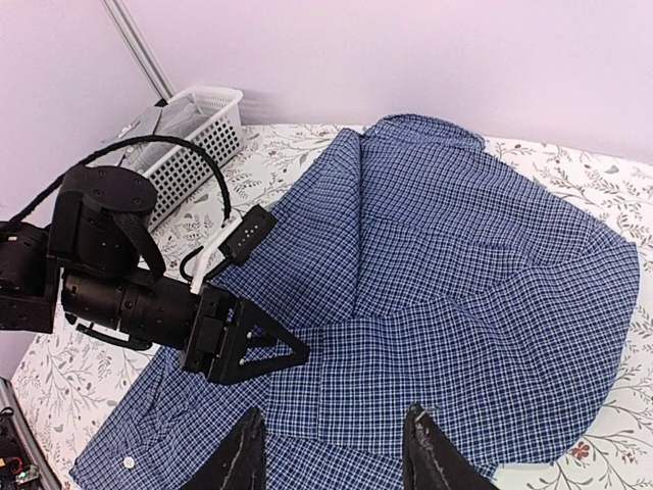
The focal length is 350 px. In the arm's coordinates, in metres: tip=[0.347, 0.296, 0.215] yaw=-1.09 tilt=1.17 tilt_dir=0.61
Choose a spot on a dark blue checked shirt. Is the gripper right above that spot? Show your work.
Dark blue checked shirt: at (441, 285)
Going straight down, the gripper lands at: (406, 462)
Error right in the image ≈ 0.055 m
Error up in the image ≈ 0.162 m
Image right, in the arm's axes = (cos(yaw), sin(yaw)) = (cos(-1.09), sin(-1.09)) = (0.462, -0.887)
Image up, in the arm's axes = (-sin(yaw), cos(yaw)) = (0.887, 0.462)
Move = error right · image right + error up · image up = 0.055 · (0.462, -0.887) + 0.162 · (0.887, 0.462) = (0.169, 0.026) m
Goal = tip + move = (0.347, 0.296) + (0.169, 0.026) = (0.516, 0.322) m
Distance to move = √(0.169² + 0.026²) = 0.171 m
Lined up (within 0.02 m)? 0.171 ≥ 0.02, so no
